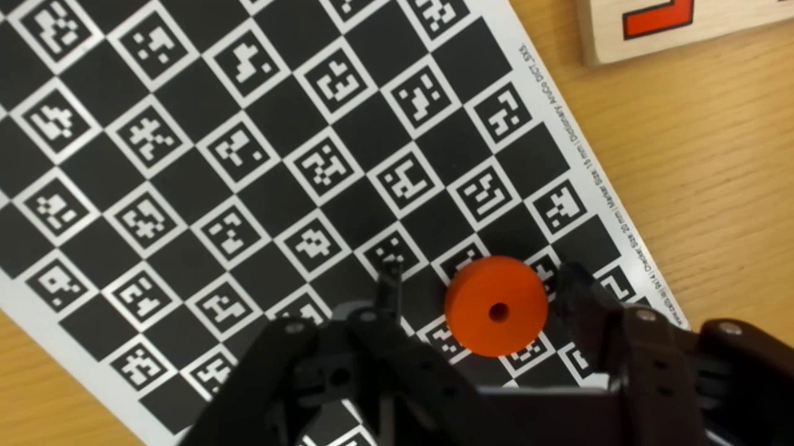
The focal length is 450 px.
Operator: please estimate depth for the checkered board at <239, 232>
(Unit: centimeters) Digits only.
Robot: 15.7
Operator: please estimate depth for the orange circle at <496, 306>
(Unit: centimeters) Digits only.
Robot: 16.5
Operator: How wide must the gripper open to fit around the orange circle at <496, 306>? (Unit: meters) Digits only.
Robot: 0.036
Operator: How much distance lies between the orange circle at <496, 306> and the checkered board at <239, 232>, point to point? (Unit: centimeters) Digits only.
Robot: 9.5
